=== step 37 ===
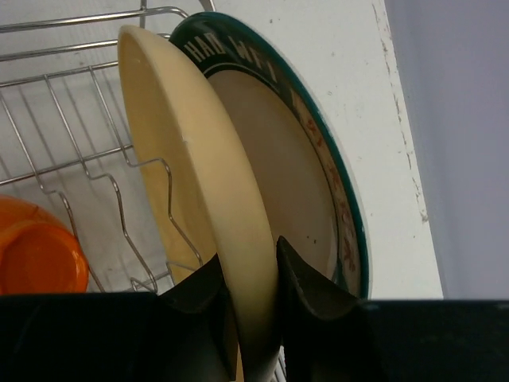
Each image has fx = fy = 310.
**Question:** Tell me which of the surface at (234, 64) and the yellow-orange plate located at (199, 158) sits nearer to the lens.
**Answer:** The yellow-orange plate located at (199, 158).

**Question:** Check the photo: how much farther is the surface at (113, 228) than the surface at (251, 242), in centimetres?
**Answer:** About 16.3 cm.

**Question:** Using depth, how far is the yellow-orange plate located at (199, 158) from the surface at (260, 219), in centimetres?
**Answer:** About 2.7 cm.

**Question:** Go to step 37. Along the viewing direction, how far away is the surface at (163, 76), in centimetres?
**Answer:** About 9.7 cm.

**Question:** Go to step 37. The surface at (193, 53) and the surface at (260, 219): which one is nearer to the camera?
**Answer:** The surface at (260, 219).

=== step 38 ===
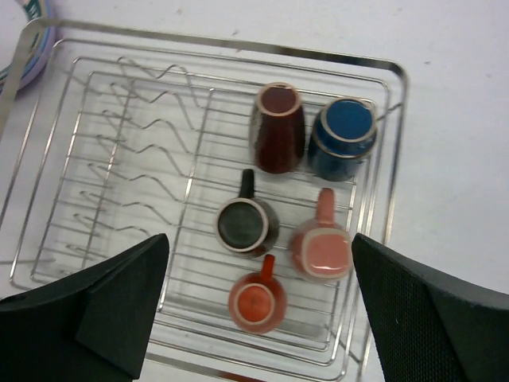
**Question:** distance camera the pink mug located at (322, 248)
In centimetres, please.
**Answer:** About 26.7 cm.

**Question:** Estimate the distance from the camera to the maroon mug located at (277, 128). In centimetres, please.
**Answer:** About 29.4 cm.

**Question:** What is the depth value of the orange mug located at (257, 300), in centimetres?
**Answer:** About 29.5 cm.

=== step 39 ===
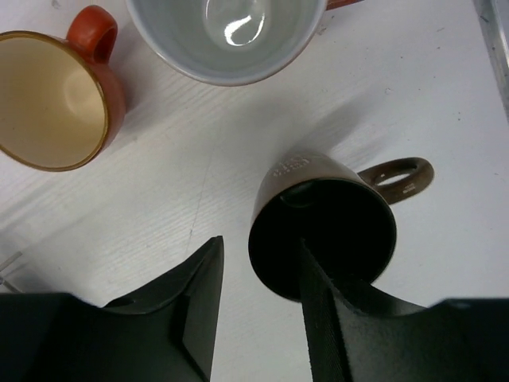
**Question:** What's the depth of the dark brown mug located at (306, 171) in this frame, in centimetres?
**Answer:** About 14.3 cm.

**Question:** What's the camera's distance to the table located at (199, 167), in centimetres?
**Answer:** About 21.7 cm.

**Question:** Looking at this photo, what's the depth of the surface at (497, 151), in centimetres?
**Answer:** About 21.7 cm.

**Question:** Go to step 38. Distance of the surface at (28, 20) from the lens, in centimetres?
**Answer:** About 42.9 cm.

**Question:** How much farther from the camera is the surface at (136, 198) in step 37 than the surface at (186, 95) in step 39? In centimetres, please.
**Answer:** 6.8 cm.

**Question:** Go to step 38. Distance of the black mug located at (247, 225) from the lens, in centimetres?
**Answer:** About 28.5 cm.

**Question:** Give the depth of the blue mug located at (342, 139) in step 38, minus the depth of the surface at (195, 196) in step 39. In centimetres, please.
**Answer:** 5.5 cm.

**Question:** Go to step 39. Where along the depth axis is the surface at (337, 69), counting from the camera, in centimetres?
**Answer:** About 19.5 cm.

